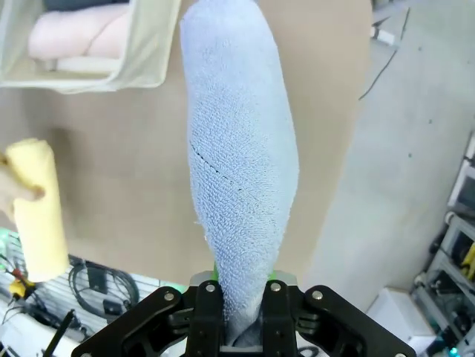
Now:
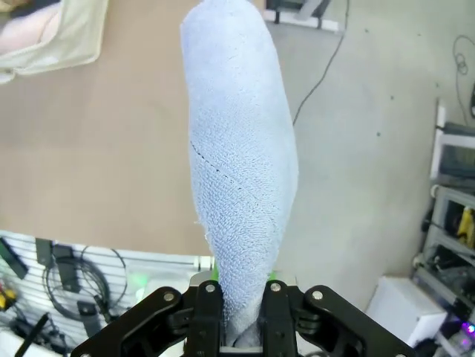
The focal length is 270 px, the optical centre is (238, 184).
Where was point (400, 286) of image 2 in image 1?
[398, 300]
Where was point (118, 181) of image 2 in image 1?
[176, 224]
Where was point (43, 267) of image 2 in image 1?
[71, 266]
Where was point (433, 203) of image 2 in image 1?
[446, 229]
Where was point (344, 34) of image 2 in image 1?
[397, 48]
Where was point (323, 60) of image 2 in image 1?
[372, 72]
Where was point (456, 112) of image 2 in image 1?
out of view
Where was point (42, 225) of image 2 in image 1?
[82, 247]
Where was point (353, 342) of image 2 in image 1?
on the gripper
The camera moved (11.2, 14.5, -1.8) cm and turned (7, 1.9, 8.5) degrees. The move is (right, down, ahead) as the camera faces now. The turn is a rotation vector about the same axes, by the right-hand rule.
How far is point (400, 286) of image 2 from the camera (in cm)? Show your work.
Same point in image 1: (398, 300)
Lens distortion: too large to triangulate
Estimated depth ≈ 141.3 cm
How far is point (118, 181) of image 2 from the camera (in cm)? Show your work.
Same point in image 1: (176, 224)
Lens distortion: too large to triangulate
Estimated depth ≈ 45.8 cm
